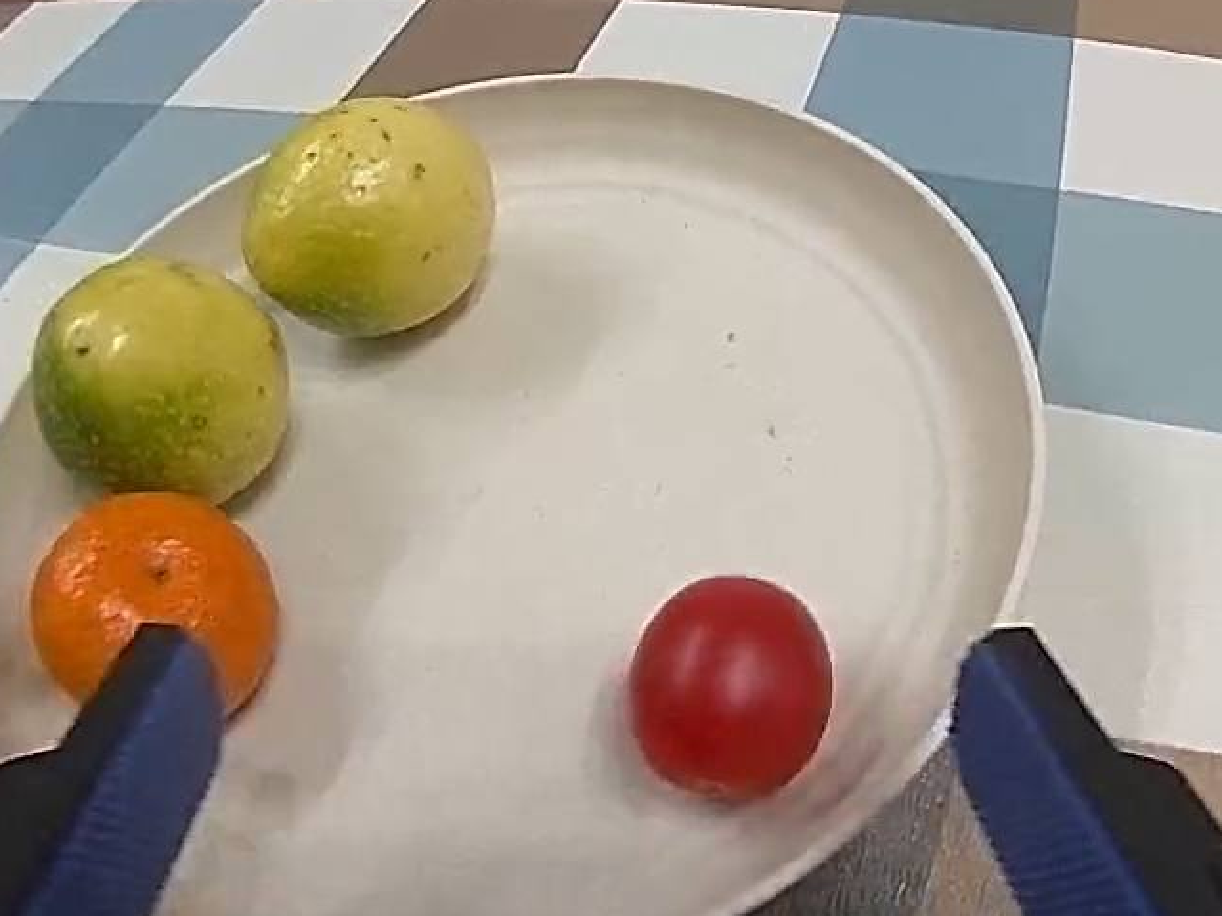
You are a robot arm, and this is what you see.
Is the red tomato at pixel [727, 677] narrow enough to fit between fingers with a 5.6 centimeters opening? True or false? True
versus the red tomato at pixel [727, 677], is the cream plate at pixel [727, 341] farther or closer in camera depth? Farther
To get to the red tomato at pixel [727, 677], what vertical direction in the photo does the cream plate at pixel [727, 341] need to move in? Down
